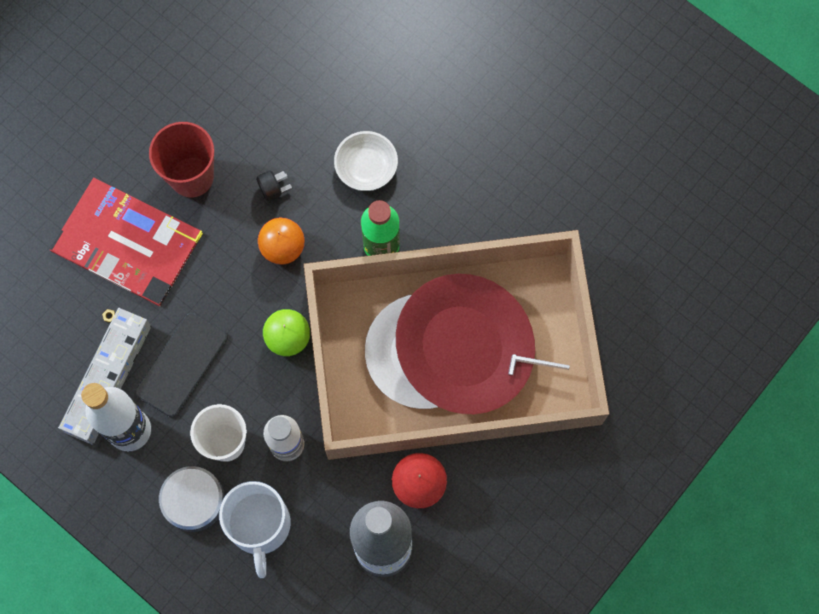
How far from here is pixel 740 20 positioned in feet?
9.850

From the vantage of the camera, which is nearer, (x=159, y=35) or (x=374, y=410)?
(x=374, y=410)

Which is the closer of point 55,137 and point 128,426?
point 128,426

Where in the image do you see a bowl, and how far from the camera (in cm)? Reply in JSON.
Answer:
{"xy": [365, 160], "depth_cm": 208.1}

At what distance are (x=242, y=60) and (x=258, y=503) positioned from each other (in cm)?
66.1

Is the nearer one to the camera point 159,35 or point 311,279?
point 311,279

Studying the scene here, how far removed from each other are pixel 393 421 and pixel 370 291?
0.190 metres

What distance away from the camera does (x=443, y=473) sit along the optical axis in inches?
75.18

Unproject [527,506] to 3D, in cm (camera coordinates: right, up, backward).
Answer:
(16.1, -27.2, -194.9)

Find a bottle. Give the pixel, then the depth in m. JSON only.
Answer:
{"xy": [116, 417], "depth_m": 1.819}

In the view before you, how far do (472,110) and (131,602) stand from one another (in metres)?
1.190

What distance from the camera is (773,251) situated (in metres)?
2.046

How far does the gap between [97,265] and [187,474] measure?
33.5 cm

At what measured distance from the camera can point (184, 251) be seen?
2.038 metres

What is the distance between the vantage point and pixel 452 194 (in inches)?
81.51

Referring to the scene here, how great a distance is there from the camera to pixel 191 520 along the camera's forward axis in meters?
1.910

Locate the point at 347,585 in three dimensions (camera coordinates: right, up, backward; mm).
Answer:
(-83, -373, -1921)

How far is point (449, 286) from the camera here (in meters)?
1.986

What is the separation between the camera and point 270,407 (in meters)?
1.987
